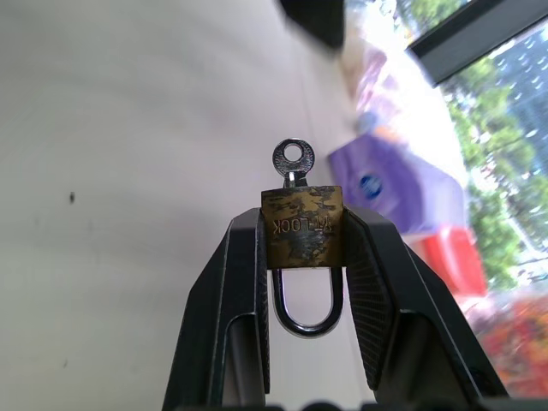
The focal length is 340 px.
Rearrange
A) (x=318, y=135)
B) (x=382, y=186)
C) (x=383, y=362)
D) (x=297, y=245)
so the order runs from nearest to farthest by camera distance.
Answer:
(x=383, y=362) < (x=297, y=245) < (x=382, y=186) < (x=318, y=135)

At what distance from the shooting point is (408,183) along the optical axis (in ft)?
0.97

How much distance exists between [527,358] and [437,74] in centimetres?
46.0

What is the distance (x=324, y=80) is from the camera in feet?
1.66

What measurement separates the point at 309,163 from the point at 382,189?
0.22 metres

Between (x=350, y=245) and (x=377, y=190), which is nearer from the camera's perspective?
(x=350, y=245)

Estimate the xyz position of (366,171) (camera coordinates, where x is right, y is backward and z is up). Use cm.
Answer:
(9.3, -32.7, 3.2)

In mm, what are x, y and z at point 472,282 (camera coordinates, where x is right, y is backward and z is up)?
(232, -384, -89)

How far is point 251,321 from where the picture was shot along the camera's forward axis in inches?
2.38

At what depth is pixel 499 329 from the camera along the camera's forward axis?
1.133 ft

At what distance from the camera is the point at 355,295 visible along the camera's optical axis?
0.268 ft

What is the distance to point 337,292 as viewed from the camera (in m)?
0.10

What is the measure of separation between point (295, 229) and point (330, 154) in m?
0.27

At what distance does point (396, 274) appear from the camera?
0.214ft

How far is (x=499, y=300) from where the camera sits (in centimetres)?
35.4

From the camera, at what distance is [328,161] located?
358 millimetres

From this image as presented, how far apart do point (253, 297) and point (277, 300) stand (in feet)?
0.14

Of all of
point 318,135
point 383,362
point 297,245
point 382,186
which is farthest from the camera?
point 318,135

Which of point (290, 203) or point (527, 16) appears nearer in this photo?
point (290, 203)

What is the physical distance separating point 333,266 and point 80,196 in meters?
0.15

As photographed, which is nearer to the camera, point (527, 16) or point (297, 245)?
point (297, 245)

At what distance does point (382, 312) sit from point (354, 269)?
0.064 feet

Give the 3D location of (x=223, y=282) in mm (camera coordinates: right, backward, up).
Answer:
(-9, -66, -15)
